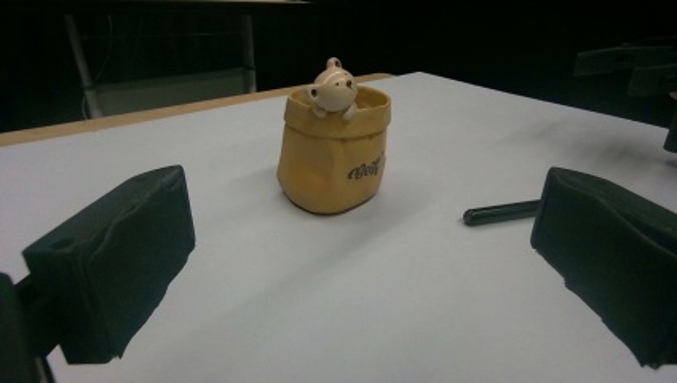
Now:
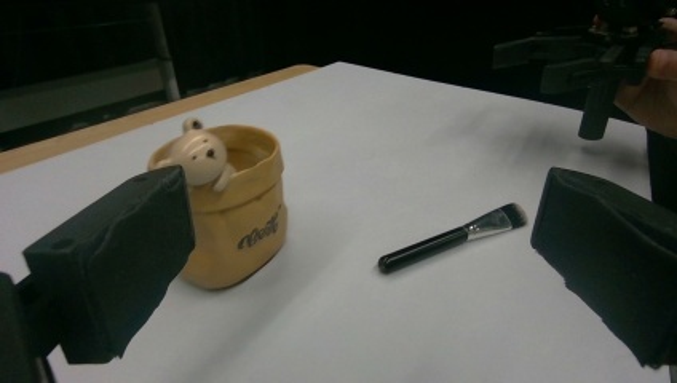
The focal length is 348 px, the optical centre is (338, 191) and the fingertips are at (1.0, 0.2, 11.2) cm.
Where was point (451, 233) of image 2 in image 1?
[528, 203]
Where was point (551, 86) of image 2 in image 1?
[641, 89]
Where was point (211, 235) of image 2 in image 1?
[331, 159]
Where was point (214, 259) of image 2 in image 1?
[327, 182]
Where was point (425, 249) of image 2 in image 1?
[507, 211]
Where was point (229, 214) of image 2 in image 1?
[347, 144]
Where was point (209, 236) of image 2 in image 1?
[329, 160]
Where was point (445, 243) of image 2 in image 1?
[523, 210]
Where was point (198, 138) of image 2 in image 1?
[339, 72]
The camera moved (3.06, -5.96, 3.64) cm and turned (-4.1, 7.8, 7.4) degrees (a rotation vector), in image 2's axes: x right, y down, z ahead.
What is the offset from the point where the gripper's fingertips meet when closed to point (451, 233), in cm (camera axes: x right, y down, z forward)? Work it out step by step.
In image 1: (528, 203)
Lens distortion: small
With the camera's turn undone = (528, 203) rotated by (4.1, -7.8, -7.4) degrees = (469, 158)
Shift in y = 158 - 233 = -75 px
Pixels from centre = 158 - 191 = -33 px
Depth = (focal length · move down - pixels from centre · move ahead) / shift = (348 · (-5.96) - (-33) · 3.64) / (-75) = (-2074.08 - (-120.12)) / (-75) = -1953.96 / (-75) = 26.1 cm
Right of the camera = (x - centre x) · depth / focal length = (451 - 338) · 26.1 / 348 = 8.5 cm
Down from the camera = (y - centre y) · depth / focal length = (233 - 191) · 26.1 / 348 = 3.1 cm
Offset = (right, down, depth) - fingertips = (8.5, 3.1, 26.1) - (1.0, 0.2, 11.2) = (7.5, 2.9, 14.9) cm
Would closing now pinch that exact spot? no
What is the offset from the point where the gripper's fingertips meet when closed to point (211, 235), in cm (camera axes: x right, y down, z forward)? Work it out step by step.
In image 1: (331, 159)
Lens distortion: small
With the camera's turn undone = (331, 159) rotated by (4.1, -7.8, -7.4) degrees = (277, 137)
Shift in y = 137 - 235 = -98 px
Pixels from centre = 137 - 191 = -54 px
Depth = (focal length · move down - pixels from centre · move ahead) / shift = (348 · (-5.96) - (-54) · 3.64) / (-98) = (-2074.08 - (-196.56)) / (-98) = -1877.52 / (-98) = 19.2 cm
Right of the camera = (x - centre x) · depth / focal length = (211 - 338) · 19.2 / 348 = -7.0 cm
Down from the camera = (y - centre y) · depth / focal length = (235 - 191) · 19.2 / 348 = 2.4 cm
Offset = (right, down, depth) - fingertips = (-7.0, 2.4, 19.2) - (1.0, 0.2, 11.2) = (-8.0, 2.2, 8.0) cm
Would closing now pinch that exact spot? no
